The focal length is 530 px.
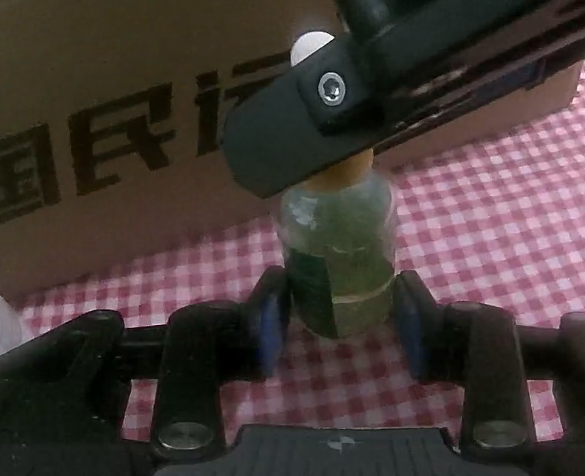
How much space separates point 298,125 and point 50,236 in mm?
139

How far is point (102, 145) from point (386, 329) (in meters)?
0.111

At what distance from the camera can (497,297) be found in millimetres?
173

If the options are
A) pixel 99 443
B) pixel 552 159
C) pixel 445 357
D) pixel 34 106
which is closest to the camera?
pixel 99 443

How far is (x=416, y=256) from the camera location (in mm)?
187

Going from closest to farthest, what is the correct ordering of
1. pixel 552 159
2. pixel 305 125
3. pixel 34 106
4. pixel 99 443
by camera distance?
pixel 99 443
pixel 305 125
pixel 34 106
pixel 552 159

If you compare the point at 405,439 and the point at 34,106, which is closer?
the point at 405,439

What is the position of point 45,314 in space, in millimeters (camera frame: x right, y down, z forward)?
(-97, 33, 192)

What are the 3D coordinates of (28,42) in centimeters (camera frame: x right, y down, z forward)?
(-7.8, -5.3, 13.3)

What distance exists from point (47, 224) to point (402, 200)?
0.448 ft

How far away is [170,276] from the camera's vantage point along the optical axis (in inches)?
7.77

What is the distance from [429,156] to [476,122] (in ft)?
0.086

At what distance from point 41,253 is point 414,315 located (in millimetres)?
147

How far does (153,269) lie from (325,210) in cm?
10.7

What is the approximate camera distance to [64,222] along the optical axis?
0.186m

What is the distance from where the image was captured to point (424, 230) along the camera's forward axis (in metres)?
0.194

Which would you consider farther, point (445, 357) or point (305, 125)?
point (445, 357)

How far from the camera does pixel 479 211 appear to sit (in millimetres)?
197

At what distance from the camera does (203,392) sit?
8.0 cm

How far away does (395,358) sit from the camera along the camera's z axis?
0.166 metres

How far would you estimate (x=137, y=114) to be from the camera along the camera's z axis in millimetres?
164

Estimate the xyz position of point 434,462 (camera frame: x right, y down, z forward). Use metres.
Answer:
(0.017, 0.029, 0.061)

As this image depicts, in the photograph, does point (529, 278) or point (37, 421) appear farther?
point (529, 278)
